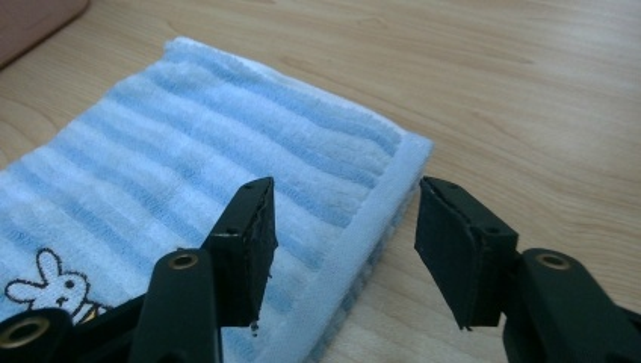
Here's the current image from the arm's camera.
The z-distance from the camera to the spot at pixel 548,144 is 6.4 inches.
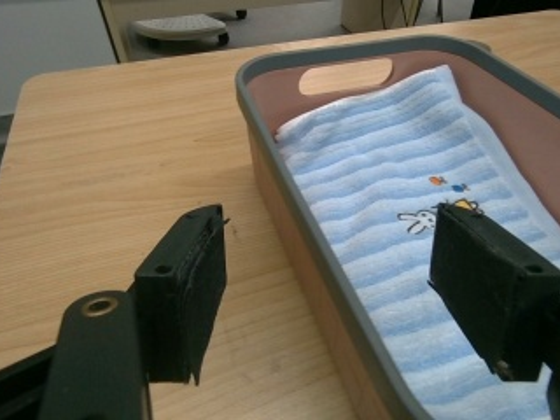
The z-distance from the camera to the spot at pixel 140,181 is 12.3 inches.
